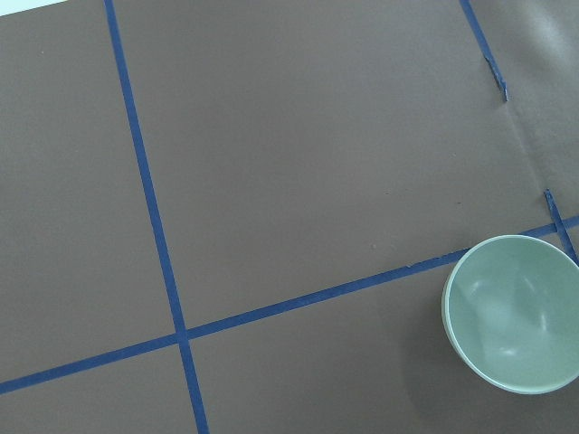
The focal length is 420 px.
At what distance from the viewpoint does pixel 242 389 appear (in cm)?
39.8

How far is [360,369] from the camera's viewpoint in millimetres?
404

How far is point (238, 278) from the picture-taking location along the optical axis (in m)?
0.42

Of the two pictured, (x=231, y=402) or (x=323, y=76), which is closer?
(x=231, y=402)

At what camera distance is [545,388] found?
36.2 centimetres

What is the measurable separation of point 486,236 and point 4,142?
515mm

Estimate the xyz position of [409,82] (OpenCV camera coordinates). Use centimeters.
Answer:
(13.3, -15.2, 46.7)

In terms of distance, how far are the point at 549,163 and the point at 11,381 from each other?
585 millimetres

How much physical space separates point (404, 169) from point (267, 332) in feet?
0.72

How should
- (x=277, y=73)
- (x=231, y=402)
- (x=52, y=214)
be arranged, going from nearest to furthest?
1. (x=231, y=402)
2. (x=52, y=214)
3. (x=277, y=73)

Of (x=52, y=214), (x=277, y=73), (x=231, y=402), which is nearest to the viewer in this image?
(x=231, y=402)

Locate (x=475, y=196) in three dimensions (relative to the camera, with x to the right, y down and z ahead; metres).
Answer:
(0.195, -0.024, 0.442)

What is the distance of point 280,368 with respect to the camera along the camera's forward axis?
0.40m

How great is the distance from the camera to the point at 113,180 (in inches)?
17.25

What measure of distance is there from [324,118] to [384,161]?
0.260ft

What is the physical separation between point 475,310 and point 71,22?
53.6 cm

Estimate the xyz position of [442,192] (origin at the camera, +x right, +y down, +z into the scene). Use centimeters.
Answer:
(16.1, -2.9, 44.2)

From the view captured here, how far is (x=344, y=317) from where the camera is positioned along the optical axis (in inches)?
16.29

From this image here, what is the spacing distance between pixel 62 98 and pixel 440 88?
413 millimetres

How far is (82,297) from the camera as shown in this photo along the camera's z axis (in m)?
0.41

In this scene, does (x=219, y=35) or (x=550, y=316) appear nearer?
(x=550, y=316)

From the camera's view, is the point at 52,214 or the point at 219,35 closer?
the point at 52,214

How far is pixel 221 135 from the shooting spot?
45.1 centimetres
